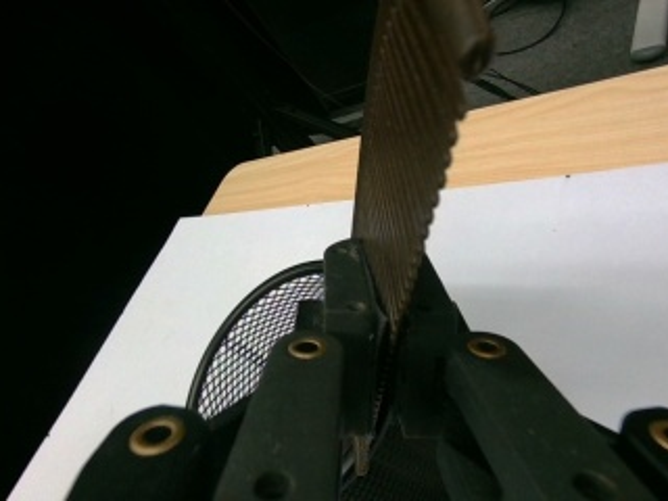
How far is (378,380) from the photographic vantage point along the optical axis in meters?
0.085

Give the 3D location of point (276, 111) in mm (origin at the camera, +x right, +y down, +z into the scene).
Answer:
(-181, -438, 1427)

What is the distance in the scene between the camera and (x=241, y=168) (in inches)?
21.43

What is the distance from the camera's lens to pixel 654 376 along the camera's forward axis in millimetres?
174

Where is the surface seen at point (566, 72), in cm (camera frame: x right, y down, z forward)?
(62.6, -48.1, 121.3)

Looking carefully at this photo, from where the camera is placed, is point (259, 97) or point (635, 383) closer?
point (635, 383)

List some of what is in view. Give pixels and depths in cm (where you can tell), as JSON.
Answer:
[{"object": "cup", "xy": [247, 335], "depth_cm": 18.8}, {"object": "comb", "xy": [410, 157]}]

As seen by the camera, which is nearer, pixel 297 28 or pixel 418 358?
pixel 418 358

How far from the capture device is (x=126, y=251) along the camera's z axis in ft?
3.868

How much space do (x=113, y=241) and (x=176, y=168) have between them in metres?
0.291

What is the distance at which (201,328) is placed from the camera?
1.202 feet

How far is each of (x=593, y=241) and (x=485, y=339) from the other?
174 mm

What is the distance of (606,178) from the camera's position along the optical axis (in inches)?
9.19

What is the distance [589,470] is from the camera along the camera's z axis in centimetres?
5.0

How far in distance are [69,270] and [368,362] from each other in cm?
116.7

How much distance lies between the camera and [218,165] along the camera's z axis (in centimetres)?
144.3

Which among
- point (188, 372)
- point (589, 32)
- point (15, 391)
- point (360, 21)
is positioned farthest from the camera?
point (360, 21)
